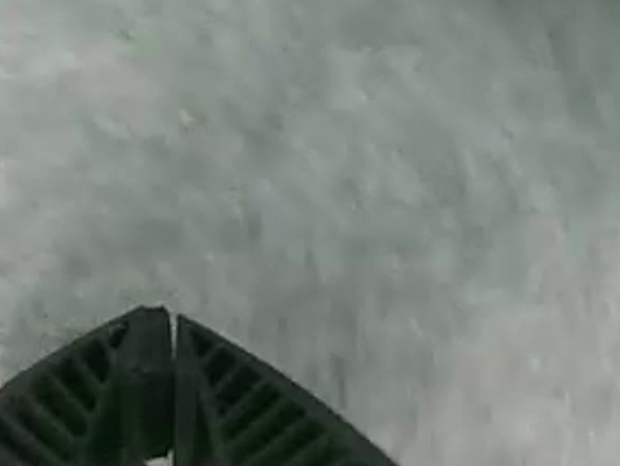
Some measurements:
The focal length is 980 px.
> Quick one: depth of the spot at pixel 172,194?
214 mm.
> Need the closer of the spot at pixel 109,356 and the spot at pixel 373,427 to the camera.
The spot at pixel 109,356.
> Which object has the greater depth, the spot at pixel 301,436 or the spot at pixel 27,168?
The spot at pixel 27,168.
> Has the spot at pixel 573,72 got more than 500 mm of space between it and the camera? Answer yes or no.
No.
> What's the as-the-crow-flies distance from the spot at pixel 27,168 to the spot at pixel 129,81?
30 mm.
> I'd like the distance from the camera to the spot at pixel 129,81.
204 mm.
